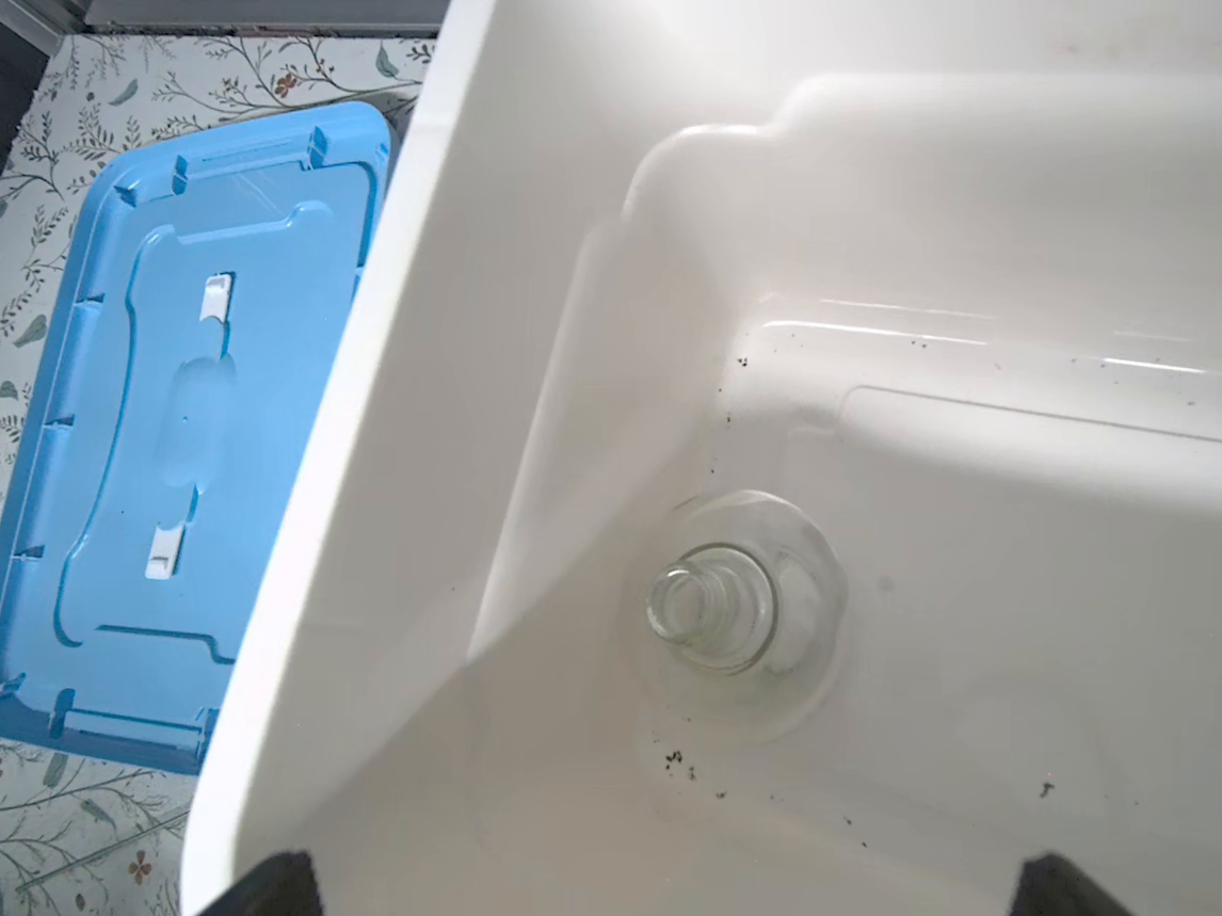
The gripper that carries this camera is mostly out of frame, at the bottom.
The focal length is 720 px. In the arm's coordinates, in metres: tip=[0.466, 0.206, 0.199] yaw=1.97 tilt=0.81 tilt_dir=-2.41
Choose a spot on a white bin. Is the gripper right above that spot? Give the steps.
White bin: pixel (1134, 225)
Where the gripper would land: (818, 776)
Gap right in the image ≈ 0.107 m
Gap up in the image ≈ 0.147 m
Image right, in the arm's axes = (cos(yaw), sin(yaw)) = (cos(1.97), sin(1.97)) = (-0.389, 0.921)
Image up, in the arm's axes = (-sin(yaw), cos(yaw)) = (-0.921, -0.389)
Move = gap right · image right + gap up · image up = 0.107 · (-0.389, 0.921) + 0.147 · (-0.921, -0.389) = (-0.177, 0.041) m
Goal = tip + move = (0.466, 0.206) + (-0.177, 0.041) = (0.289, 0.247) m
Distance to move = √((-0.177)² + 0.041²) = 0.182 m
Lined up (within 0.02 m)? 0.182 ≥ 0.02, so no
